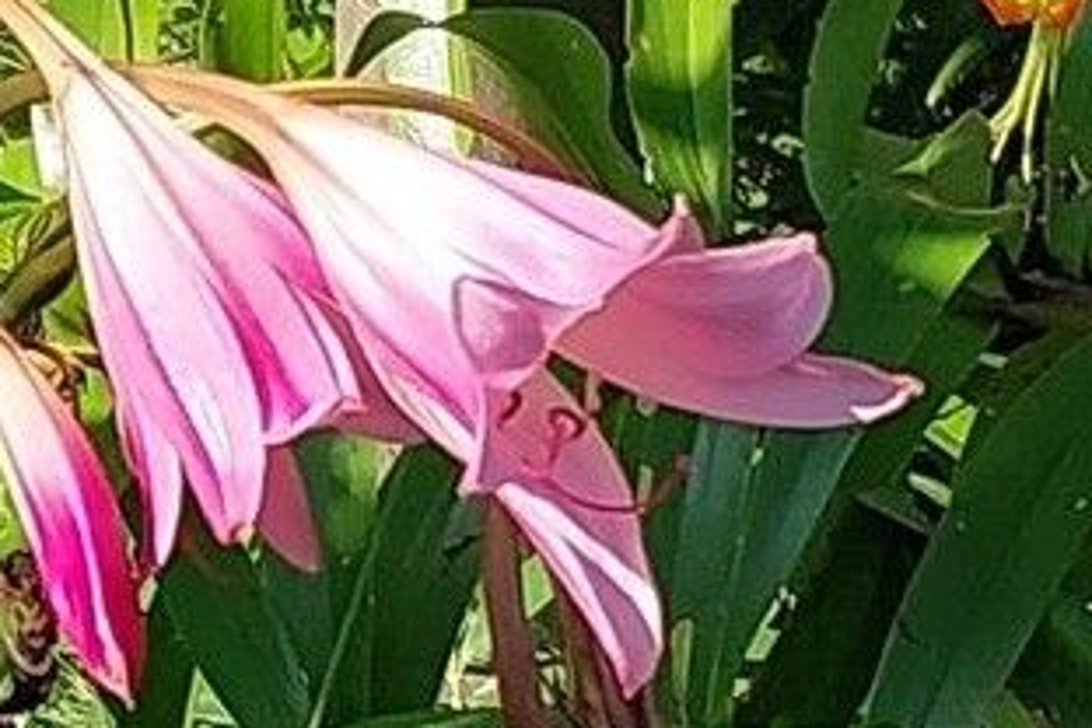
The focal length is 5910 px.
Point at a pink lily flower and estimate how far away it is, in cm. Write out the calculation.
Location: (533, 302)
Opposite edges: (148, 78), (869, 421)
Size in the image = sqrt((869 - 148)**2 + (421 - 78)**2) = 798 px
True size ~ 11.9 cm
Distance = focal length * true size / size in the image = 5910 * 11.9 / 798 = 88.1 cm
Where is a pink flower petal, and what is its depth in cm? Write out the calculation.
Location: (194, 306)
Opposite edges: (96, 61), (257, 519)
Size in the image = sqrt((257 - 96)**2 + (519 - 61)**2) = 485 px
True size ~ 7.1 cm
Distance = focal length * true size / size in the image = 5910 * 7.1 / 485 = 86.5 cm
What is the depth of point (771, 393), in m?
0.907
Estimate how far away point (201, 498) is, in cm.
85.9
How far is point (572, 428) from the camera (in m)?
0.907
